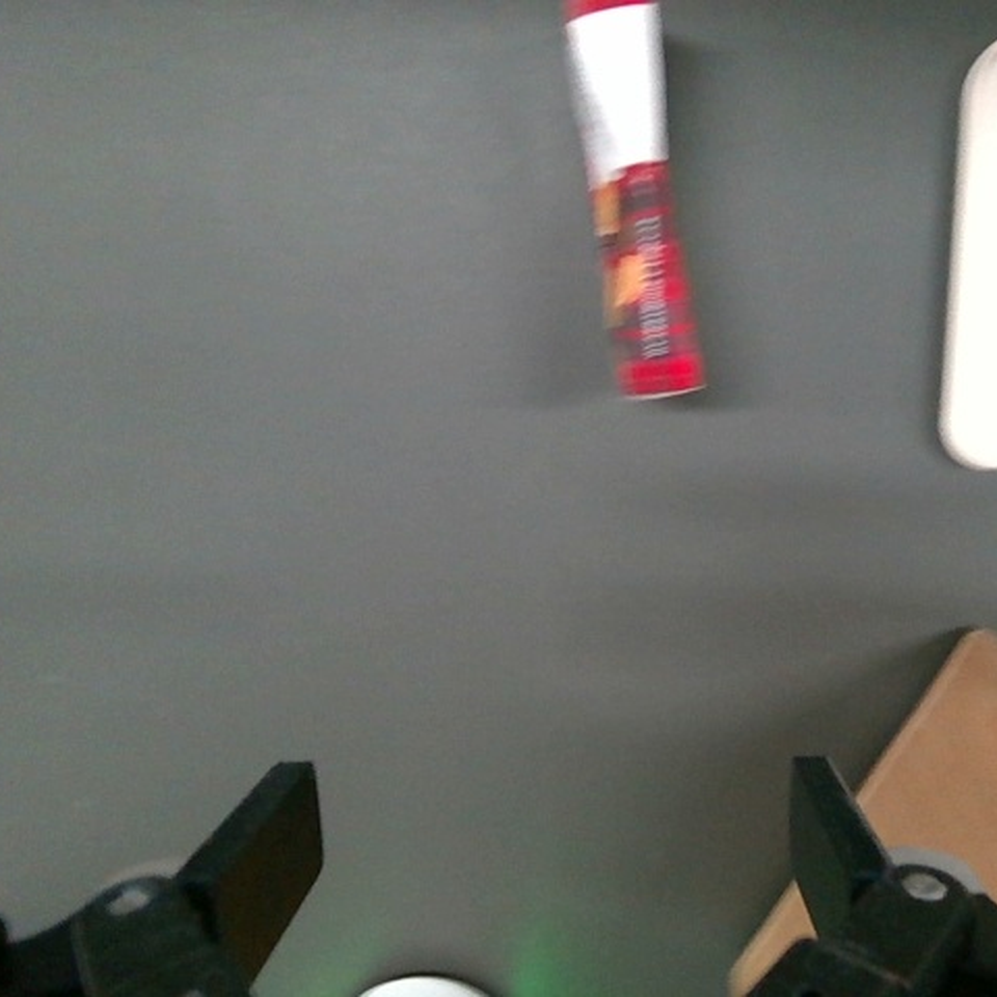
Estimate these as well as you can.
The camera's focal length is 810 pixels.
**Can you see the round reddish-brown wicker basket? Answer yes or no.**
No.

